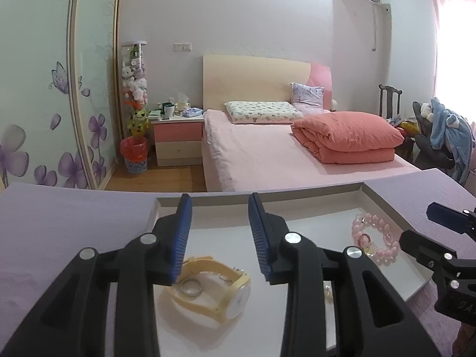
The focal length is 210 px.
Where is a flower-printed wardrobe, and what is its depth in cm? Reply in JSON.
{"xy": [52, 75], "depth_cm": 83.1}
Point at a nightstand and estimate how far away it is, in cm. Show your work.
Location: (177, 136)
Endpoints: (177, 115), (179, 165)
Span in pixels = √((179 - 177)² + (165 - 115)²) = 50 px
Actual span ≈ 46.1 cm
Distance from the camera = focal length · actual span / span in pixels = 210 · 46.1 / 50 = 193.6 cm
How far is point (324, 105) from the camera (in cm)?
213.3
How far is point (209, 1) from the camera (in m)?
1.705
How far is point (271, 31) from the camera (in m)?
1.895
